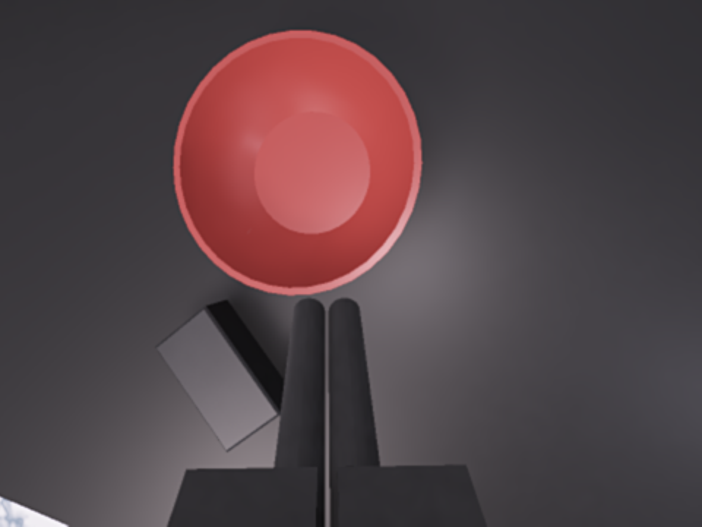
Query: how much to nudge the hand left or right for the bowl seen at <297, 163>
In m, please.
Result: left by 0.014 m
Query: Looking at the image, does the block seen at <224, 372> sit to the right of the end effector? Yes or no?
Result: no
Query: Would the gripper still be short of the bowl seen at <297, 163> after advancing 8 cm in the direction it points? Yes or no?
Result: yes
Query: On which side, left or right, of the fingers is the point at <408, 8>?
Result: right
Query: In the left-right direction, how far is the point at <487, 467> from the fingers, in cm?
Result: right by 7.7 cm
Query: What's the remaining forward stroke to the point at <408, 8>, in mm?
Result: 160 mm
